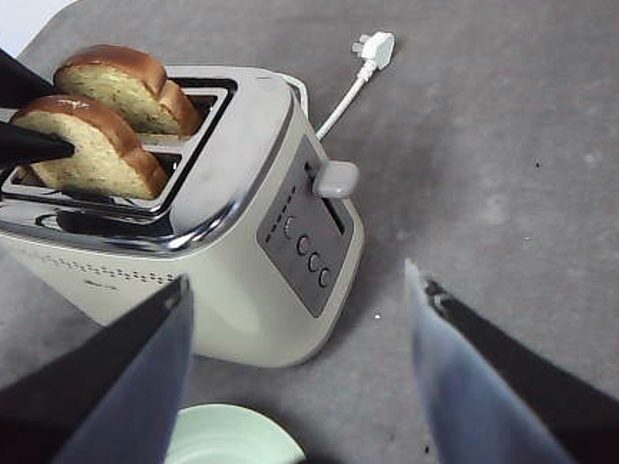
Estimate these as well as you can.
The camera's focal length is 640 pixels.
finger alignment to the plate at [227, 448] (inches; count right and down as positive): -2.1, +11.1
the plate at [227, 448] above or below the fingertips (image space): below
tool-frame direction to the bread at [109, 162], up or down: down
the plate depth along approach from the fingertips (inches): 9.5
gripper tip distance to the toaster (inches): 9.9
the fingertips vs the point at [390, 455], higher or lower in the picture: higher
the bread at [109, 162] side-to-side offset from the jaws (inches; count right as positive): -4.8
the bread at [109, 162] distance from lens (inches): 16.1
